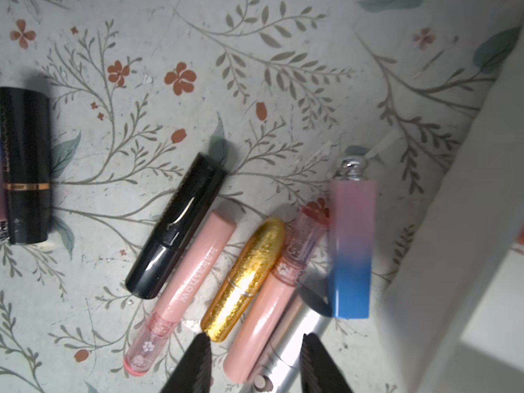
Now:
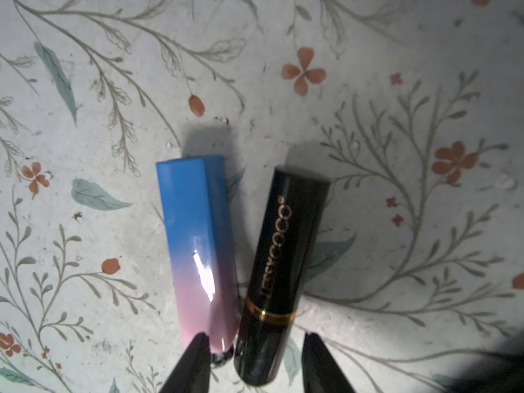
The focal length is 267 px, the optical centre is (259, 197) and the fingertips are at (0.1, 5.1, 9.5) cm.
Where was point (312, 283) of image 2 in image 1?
[64, 173]
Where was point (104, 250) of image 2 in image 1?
out of view
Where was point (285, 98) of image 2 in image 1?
[16, 52]
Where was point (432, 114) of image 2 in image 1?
[99, 47]
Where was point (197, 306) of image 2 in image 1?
out of view
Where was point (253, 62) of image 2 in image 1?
out of view
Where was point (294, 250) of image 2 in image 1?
[17, 135]
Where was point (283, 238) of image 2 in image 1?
[5, 127]
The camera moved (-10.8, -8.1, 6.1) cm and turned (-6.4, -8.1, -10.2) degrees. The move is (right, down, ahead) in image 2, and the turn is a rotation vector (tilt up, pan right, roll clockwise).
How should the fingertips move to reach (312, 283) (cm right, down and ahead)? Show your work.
Match in image 1: (64, 173)
Lens distortion: small
Corrected for the turn = (64, 173) rotated by (6.4, 8.1, 10.2) degrees = (122, 117)
Shift in x = 122 − 312 = -190 px
Pixels from centre = 122 − 259 = -137 px
Depth = (focal length × move right − pixels from centre × move ahead) ÷ shift = (267 × (-10.8) − (-137) × 6.1) ÷ (-190) = (-2883.6 − (-835.7)) ÷ (-190) = -2047.9 ÷ (-190) = 10.8 cm
Right of the camera ≈ 2.1 cm
Down from the camera ≈ 3.2 cm
From the fingertips = (right, down, depth) − fingertips = (2.1, 3.2, 10.8) − (0.1, 5.1, 9.5) = (2.0, -1.9, 1.3) cm
If I closed now, would that point be between the fingertips? no
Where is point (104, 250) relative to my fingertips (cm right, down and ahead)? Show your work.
Match in image 1: out of view, so can't triangulate
Estimated depth ≈ 12.6 cm
Right of the camera ≈ -7.3 cm
Down from the camera ≈ 2.3 cm
From the fingertips = (right, down, depth) − fingertips = (-7.3, 2.3, 12.6) − (0.1, 5.1, 9.5) = (-7.4, -2.8, 3.1) cm
If I closed now, would that point be between the fingertips? no
